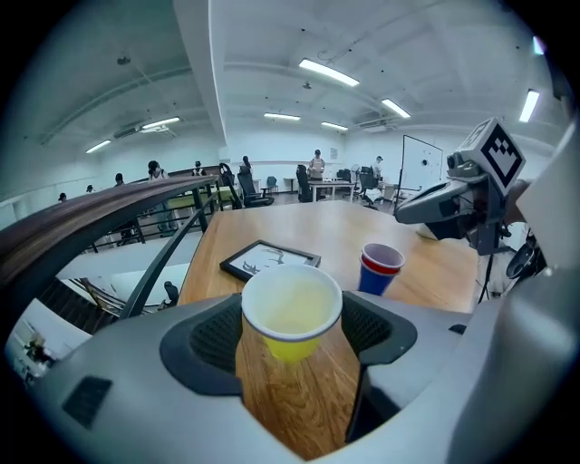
Which lies at a shorter distance from the camera: point (186, 246) or the yellow cup located at (290, 307)? Answer in JSON. -> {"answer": "yellow cup located at (290, 307)"}
I'd like the distance from the camera to point (188, 130). In cm, please. Answer in JSON. -> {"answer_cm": 361}
How far away from the viewer does point (228, 250) sit in cm? Answer in JSON. -> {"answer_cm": 39}
Pick the farther one: point (332, 288) or point (264, 117). Answer in JSON. -> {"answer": "point (264, 117)"}
Point (196, 126) vs point (206, 265): is the first one nearer the camera? Answer in JSON. -> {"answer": false}
